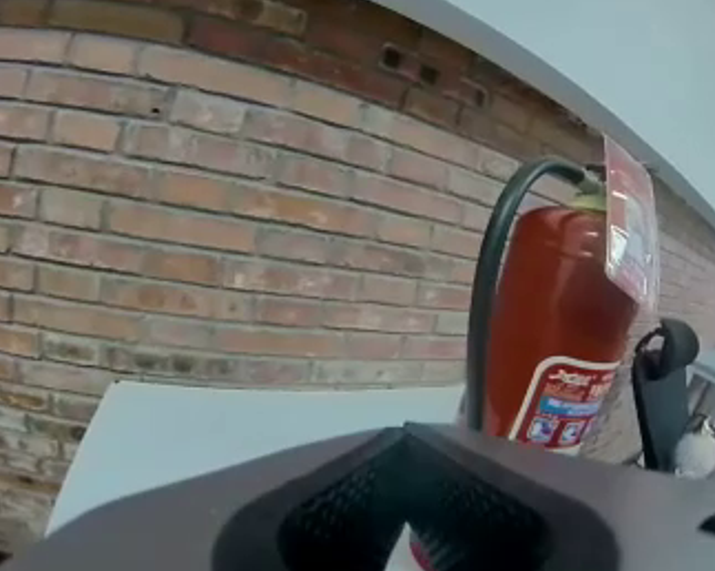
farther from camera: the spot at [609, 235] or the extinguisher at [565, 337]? The extinguisher at [565, 337]
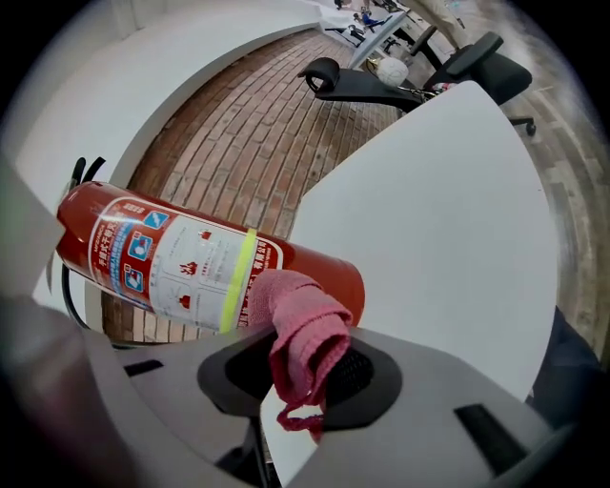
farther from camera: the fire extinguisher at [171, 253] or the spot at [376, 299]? The spot at [376, 299]
